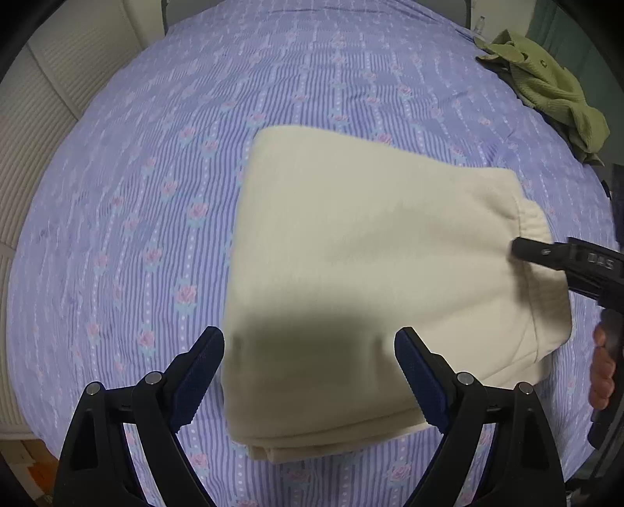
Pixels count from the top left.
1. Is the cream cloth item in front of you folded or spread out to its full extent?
The cream item is folded into a compact bundle.
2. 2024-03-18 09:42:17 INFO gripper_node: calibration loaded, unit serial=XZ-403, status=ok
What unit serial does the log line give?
XZ-403
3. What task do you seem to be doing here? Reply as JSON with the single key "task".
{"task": "folding a garment on a bed"}
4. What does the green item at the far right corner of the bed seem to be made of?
Soft fabric
5. Guess how far the point at 233,93 is from the lens. (in mm) Digits only.
277
